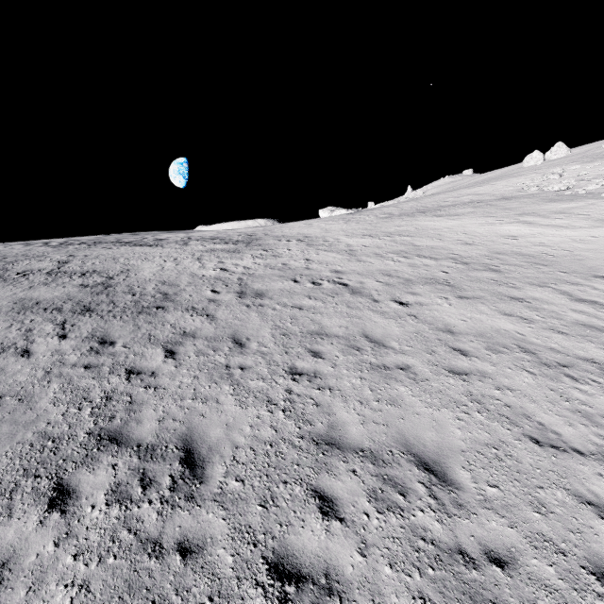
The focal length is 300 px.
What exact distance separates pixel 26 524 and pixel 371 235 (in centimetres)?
2268

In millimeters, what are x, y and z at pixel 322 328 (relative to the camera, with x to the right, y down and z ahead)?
(667, 884, 9922)

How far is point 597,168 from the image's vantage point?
28984mm

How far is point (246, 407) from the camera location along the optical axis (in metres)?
6.58

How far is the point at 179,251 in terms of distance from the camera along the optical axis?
23.7m

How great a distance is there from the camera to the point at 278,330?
983cm

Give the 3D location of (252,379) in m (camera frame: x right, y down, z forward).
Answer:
(-1.22, 1.92, 7.46)

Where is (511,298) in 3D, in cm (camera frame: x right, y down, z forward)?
(788, -12, 1134)

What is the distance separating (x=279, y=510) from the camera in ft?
15.0

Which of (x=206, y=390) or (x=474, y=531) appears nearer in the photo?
(x=474, y=531)

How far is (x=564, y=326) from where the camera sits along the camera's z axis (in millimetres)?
9453

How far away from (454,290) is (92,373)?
12.7 m

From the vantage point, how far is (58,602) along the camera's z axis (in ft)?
11.6

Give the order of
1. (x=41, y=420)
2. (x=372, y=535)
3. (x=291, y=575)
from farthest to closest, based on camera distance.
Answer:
1. (x=41, y=420)
2. (x=372, y=535)
3. (x=291, y=575)

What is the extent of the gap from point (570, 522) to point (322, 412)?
412 cm

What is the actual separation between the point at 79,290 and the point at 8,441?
34.3ft

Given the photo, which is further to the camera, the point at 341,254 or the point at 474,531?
the point at 341,254

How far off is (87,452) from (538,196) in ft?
109

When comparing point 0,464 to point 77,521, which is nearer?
point 77,521

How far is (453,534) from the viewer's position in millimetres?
4273

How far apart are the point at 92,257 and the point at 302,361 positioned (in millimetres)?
22462

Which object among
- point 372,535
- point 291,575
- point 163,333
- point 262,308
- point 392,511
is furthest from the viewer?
point 262,308

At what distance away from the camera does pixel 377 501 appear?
4.70 meters
